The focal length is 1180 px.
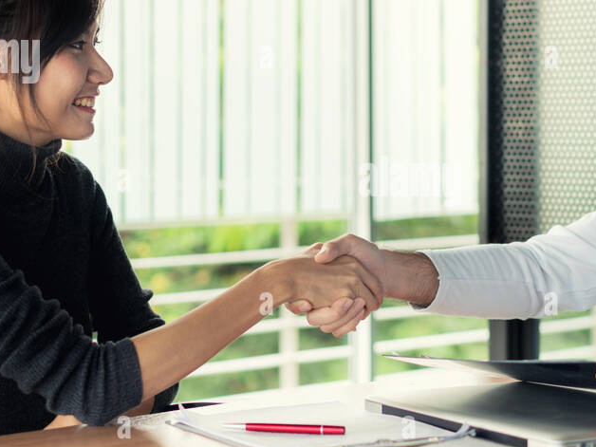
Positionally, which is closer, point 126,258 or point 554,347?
point 126,258

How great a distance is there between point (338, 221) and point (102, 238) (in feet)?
22.3

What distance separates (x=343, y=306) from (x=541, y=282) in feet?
1.32

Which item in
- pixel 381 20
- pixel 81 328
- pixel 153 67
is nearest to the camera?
pixel 81 328

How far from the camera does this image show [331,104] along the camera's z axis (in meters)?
4.08

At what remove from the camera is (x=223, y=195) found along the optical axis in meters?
3.87

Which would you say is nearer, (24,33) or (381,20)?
(24,33)

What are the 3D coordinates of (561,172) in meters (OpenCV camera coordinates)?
(0.61, -0.12, 2.67)

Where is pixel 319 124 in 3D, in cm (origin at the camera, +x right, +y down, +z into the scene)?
(7, -34, 404)

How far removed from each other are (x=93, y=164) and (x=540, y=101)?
1369 millimetres

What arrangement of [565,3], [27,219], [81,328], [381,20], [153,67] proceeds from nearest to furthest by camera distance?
1. [81,328]
2. [27,219]
3. [565,3]
4. [381,20]
5. [153,67]

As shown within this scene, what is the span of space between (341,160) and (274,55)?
1.39ft

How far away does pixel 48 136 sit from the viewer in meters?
1.79

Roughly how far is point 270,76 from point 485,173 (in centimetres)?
131

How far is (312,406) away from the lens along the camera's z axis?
4.84ft

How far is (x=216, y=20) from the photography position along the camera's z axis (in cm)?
396

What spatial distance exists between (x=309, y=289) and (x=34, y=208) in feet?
1.38

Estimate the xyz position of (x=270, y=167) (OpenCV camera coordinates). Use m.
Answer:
(-0.09, -0.19, 3.96)

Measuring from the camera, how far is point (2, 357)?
4.80 ft

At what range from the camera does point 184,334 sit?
1486mm

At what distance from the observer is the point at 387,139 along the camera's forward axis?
3253 millimetres

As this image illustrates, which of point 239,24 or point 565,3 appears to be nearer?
point 565,3

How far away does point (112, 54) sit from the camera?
12.2ft
